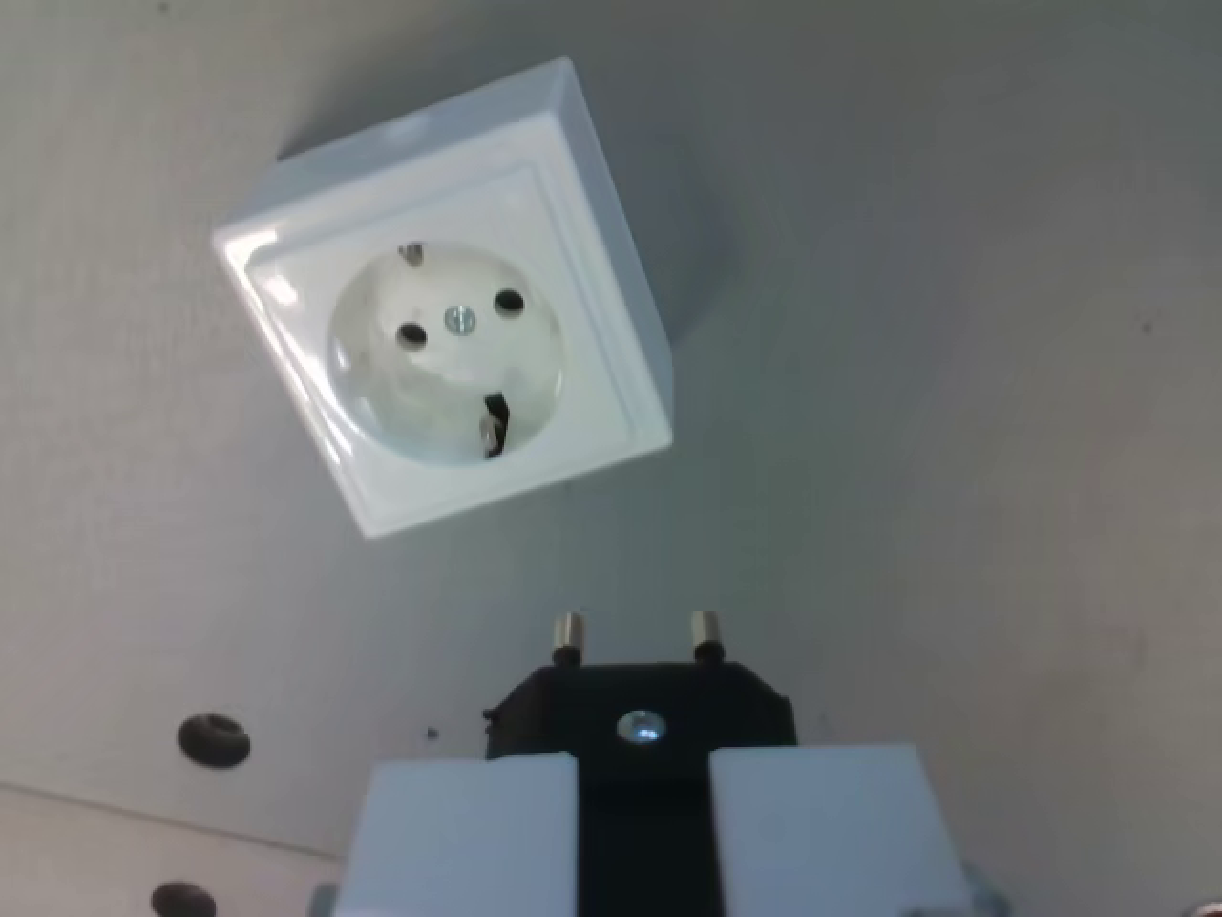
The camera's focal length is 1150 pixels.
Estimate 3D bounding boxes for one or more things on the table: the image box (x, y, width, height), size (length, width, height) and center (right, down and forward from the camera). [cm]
1. white power socket: [214, 59, 458, 478], [6.0, 6.0, 5.4], [-2.5, -3.1, 21.0] cm

